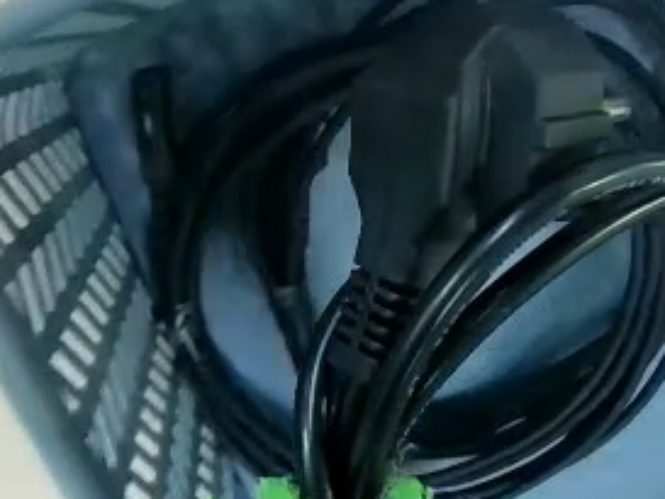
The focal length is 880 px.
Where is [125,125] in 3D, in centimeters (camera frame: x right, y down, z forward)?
(-6.4, -3.9, 26.8)

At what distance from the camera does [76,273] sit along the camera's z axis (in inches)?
8.35

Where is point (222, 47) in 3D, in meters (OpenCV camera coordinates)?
(-0.034, -0.063, 0.267)

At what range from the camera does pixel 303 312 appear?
0.920 feet

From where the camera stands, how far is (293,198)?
0.267 meters

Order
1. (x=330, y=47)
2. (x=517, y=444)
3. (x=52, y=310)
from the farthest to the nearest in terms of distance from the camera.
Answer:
1. (x=517, y=444)
2. (x=330, y=47)
3. (x=52, y=310)

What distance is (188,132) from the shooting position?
27.2cm

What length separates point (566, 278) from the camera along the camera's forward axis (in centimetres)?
30.7

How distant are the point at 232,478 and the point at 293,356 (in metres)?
0.050

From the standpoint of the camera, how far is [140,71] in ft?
0.846

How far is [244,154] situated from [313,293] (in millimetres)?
57

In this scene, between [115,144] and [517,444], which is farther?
[517,444]

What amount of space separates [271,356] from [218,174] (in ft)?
0.227

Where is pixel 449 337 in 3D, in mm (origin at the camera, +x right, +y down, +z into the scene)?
(18, 13, 133)

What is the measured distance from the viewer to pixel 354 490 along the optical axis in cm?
13.8

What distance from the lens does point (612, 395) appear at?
29.8 cm

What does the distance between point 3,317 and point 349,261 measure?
0.153 m

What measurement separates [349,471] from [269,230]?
5.55 inches

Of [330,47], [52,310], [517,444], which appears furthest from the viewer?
[517,444]

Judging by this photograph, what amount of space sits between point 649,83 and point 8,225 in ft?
0.677

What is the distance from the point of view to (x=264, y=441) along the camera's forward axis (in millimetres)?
294

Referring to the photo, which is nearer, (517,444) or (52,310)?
(52,310)
